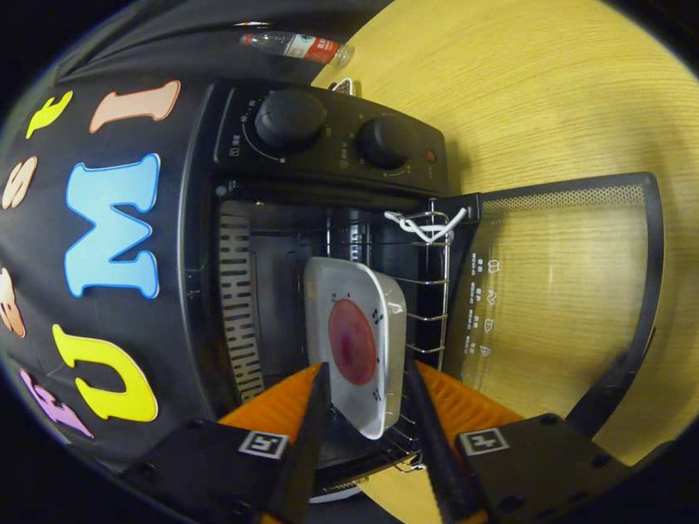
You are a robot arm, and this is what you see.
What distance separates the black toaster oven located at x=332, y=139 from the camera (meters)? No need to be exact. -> 0.13m
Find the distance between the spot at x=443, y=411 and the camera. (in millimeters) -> 87mm
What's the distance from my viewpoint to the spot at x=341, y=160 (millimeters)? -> 134mm
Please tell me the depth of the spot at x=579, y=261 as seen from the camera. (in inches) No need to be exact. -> 4in
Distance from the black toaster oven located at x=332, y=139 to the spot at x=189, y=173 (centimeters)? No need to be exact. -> 8cm
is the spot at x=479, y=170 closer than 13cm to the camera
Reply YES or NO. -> NO
